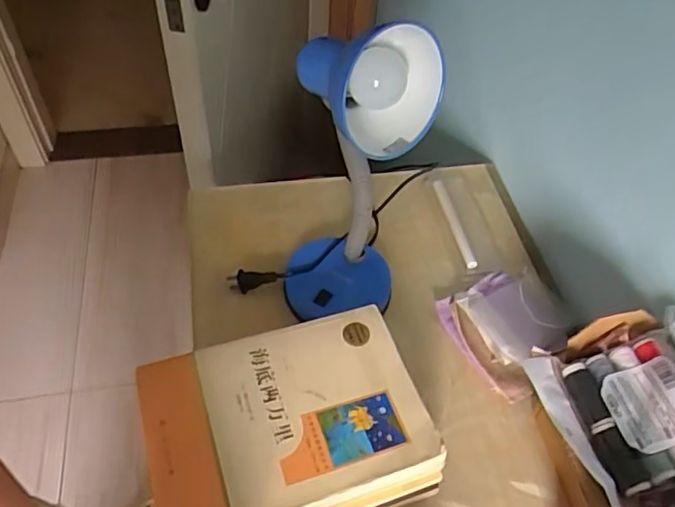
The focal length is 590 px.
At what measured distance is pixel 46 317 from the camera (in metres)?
2.141

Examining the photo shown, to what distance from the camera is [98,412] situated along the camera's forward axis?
1.380 m

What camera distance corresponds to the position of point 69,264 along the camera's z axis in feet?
6.785

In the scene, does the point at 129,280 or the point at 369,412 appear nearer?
the point at 369,412

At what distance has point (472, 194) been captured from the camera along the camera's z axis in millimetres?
838

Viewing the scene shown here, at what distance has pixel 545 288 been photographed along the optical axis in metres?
0.699

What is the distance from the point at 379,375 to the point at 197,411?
16.5cm

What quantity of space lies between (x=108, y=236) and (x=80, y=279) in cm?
22.0

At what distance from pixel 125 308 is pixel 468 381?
5.820 feet

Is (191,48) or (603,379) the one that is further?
(191,48)

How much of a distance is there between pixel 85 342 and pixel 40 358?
0.590 feet

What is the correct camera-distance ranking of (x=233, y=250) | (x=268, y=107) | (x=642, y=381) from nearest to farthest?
(x=642, y=381)
(x=233, y=250)
(x=268, y=107)

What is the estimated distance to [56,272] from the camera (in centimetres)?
208.2

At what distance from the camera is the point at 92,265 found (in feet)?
6.802

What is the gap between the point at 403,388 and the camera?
0.535 meters

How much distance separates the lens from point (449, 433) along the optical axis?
606mm

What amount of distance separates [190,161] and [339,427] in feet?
3.170

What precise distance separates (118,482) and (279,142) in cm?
86.8

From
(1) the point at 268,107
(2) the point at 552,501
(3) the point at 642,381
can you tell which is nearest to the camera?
(3) the point at 642,381

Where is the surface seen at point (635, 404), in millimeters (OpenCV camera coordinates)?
(239, 121, 472)

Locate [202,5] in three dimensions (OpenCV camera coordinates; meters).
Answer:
(-0.181, -0.331, 0.788)

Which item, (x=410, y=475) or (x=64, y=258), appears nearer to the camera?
(x=410, y=475)

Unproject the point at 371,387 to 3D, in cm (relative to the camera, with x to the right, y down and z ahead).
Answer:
(3.1, 12.2, 53.6)
